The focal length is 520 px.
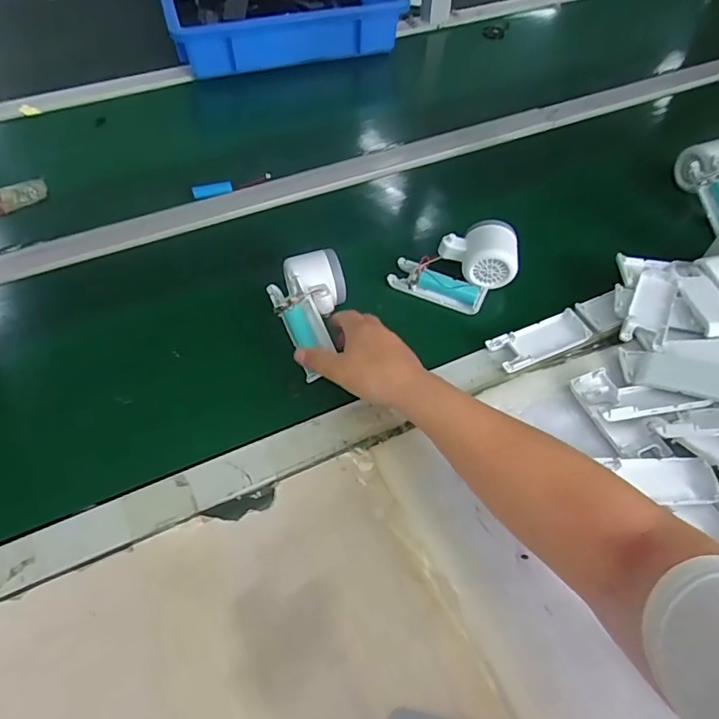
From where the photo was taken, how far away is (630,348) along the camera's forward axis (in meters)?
0.52

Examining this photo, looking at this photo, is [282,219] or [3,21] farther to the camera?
[3,21]

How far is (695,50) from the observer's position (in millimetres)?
1204

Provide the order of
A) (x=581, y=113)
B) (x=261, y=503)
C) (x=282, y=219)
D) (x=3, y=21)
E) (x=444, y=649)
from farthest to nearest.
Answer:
(x=3, y=21) > (x=581, y=113) > (x=282, y=219) > (x=261, y=503) > (x=444, y=649)

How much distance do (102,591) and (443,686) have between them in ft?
0.86

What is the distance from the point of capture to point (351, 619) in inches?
15.41

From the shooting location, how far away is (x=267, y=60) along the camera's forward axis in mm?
809

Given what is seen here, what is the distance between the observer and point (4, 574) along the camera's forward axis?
40.0 cm

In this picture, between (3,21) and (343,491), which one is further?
(3,21)

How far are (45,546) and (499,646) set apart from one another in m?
0.36

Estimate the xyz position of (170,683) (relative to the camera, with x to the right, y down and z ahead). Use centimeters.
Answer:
(-13.5, 23.1, 37.2)

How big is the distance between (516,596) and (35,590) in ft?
1.19

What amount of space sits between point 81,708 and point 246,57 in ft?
2.72

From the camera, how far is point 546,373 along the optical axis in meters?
0.51

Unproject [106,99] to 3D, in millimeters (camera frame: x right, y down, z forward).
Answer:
(-387, -398, 798)

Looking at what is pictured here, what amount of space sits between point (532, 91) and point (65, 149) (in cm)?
102.0

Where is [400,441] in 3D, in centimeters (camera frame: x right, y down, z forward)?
(3.6, 7.3, 46.2)

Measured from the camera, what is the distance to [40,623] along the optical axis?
1.251ft

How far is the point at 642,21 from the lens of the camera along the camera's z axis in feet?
3.51

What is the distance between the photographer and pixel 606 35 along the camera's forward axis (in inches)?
43.89

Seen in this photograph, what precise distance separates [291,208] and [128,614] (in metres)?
0.48

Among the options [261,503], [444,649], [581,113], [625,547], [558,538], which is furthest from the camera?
[581,113]
